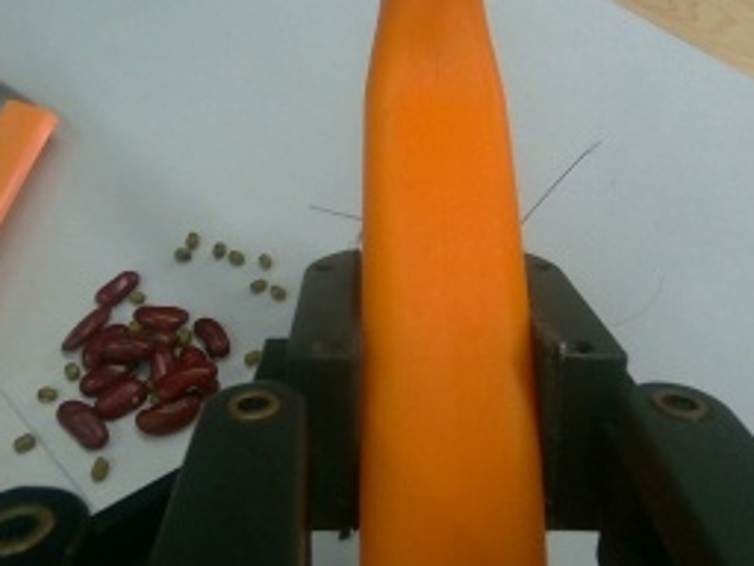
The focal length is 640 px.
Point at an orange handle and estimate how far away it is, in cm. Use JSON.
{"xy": [452, 517], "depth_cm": 7.5}
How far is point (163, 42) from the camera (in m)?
0.264
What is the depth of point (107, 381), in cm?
18.0
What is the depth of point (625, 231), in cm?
22.8
